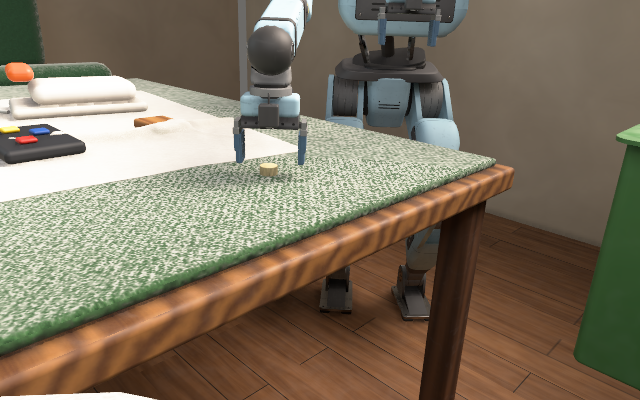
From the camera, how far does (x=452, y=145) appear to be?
157.5 cm

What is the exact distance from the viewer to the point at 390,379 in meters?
1.52

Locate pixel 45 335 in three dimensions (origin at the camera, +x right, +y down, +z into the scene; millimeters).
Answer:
(-245, 121, 432)

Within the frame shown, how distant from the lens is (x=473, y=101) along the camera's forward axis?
2792mm

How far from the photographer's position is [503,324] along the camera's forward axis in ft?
5.96

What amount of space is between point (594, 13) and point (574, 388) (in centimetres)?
171.8

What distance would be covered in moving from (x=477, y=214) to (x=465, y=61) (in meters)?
1.99

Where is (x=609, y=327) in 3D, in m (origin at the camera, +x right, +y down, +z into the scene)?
(0.284, 0.125, 0.476)

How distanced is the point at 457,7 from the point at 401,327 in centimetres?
109.7

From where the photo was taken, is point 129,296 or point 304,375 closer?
point 129,296

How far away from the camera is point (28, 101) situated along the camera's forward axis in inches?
51.49

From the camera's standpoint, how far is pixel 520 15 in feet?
8.21

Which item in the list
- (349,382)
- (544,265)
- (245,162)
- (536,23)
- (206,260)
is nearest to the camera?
(206,260)

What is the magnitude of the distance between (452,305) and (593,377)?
2.662ft

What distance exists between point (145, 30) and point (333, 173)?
312.9cm

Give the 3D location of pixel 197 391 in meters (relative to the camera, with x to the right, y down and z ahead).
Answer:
(-0.365, 0.570, 1.443)

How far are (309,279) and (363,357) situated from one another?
1082mm

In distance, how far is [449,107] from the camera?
167.4 cm

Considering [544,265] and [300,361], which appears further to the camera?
[544,265]

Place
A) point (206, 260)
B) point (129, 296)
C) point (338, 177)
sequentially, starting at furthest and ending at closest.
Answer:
point (338, 177) → point (206, 260) → point (129, 296)

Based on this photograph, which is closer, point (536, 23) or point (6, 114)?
point (6, 114)

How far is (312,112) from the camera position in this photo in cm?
374.6

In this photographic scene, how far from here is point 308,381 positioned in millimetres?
1497
